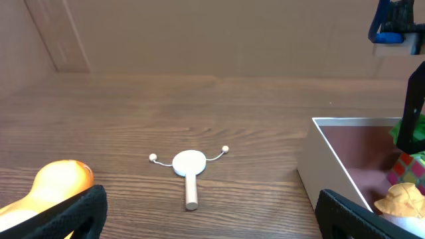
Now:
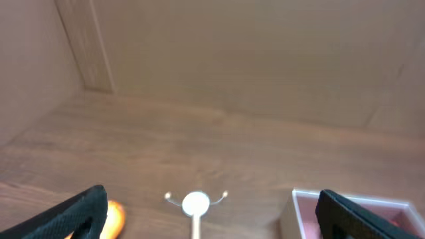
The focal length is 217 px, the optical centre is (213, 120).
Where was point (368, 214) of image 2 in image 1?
on the gripper
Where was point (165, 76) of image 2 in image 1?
[145, 42]
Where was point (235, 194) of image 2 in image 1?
[238, 147]
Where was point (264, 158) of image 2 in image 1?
[267, 112]
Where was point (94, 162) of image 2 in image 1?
[63, 134]
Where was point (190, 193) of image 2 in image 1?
[181, 152]
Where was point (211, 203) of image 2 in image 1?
[209, 160]
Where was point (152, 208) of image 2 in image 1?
[135, 172]
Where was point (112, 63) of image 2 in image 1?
[84, 34]
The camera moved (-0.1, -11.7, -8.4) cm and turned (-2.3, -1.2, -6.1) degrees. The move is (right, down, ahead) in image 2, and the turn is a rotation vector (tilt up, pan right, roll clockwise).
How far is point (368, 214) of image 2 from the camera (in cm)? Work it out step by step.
In image 1: it moves with the camera, so can't triangulate
Depth: about 6.9 cm
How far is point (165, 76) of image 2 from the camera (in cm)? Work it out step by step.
In image 1: (145, 42)
Lens distortion: small
With the camera's turn undone = (145, 42) rotated by (2.3, 1.2, 6.1) degrees = (158, 26)
Parallax in y = 26 - 76 = -50 px
Pixels from centre = 26 - 120 = -94 px
Depth = (focal length * move down - pixels from centre * move ahead) / parallax = (217 * (-11.7) - (-94) * (-8.4)) / (-50) = (-2538.9 - 789.6) / (-50) = -3328.5 / (-50) = 66.6 cm
